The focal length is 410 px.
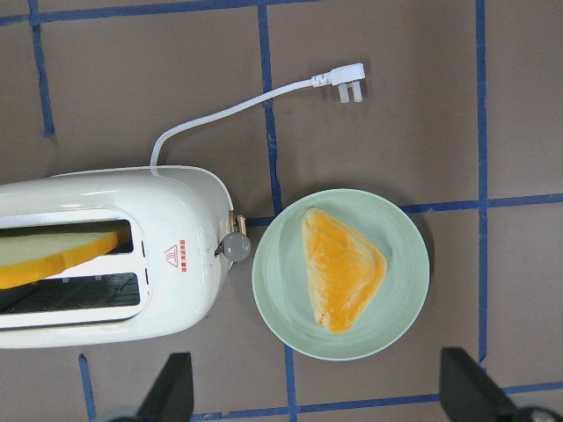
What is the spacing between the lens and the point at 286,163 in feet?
1.508

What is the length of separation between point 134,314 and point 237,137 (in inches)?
8.69

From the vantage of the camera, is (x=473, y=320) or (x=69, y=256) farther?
(x=473, y=320)

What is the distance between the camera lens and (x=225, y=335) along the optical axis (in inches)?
19.14

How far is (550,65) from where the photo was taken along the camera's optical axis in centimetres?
45.3

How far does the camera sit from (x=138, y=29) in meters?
0.435

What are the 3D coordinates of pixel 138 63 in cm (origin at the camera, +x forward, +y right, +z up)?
(44.0, -16.0, 15.7)

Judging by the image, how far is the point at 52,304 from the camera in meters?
0.339

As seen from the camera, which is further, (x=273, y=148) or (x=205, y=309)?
(x=273, y=148)

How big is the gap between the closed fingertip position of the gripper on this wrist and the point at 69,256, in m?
0.195

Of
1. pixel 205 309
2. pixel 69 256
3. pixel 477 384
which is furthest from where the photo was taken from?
pixel 205 309

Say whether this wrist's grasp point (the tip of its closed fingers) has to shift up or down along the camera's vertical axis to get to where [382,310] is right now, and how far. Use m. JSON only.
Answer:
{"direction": "down", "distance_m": 0.061}

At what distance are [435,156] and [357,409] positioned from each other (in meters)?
0.323

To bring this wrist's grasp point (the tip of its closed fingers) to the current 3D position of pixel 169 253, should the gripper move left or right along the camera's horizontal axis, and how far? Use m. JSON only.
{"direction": "left", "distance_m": 0.099}

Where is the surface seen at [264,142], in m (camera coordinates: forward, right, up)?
(0.456, -0.025, 0.073)

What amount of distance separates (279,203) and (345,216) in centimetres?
7.7

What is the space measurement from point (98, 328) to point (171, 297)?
0.063 m

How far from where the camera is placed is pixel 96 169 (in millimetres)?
454

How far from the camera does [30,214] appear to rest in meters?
0.306

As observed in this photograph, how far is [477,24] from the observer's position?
445 millimetres

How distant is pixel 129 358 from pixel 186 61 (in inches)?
13.86

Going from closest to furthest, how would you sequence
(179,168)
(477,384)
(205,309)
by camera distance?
(477,384), (205,309), (179,168)

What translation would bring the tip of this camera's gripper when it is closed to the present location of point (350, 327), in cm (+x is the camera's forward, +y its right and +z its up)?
(30.1, 6.2, -7.5)

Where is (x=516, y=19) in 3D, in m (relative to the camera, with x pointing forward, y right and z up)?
(0.445, 0.254, 0.208)

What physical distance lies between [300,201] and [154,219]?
7.02 inches

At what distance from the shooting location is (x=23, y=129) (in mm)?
446

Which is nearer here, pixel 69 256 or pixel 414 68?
pixel 69 256
